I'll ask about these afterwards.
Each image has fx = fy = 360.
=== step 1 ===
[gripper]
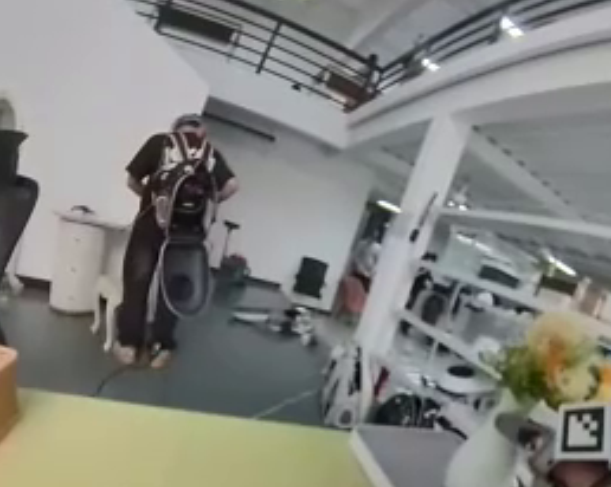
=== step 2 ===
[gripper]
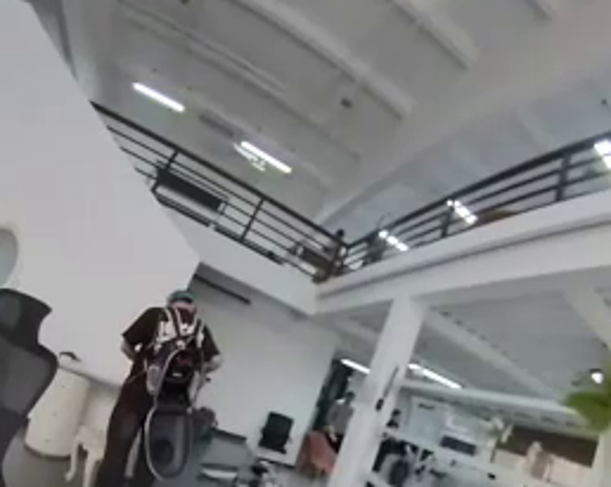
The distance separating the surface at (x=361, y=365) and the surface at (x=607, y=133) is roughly 5.10 metres.
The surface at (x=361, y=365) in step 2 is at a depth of 6.07 metres.
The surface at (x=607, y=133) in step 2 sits 2.33 metres from the camera.
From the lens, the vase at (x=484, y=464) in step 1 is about 0.39 metres away.
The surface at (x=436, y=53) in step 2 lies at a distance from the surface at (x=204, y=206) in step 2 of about 3.93 metres.
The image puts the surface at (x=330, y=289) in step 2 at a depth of 4.92 metres.
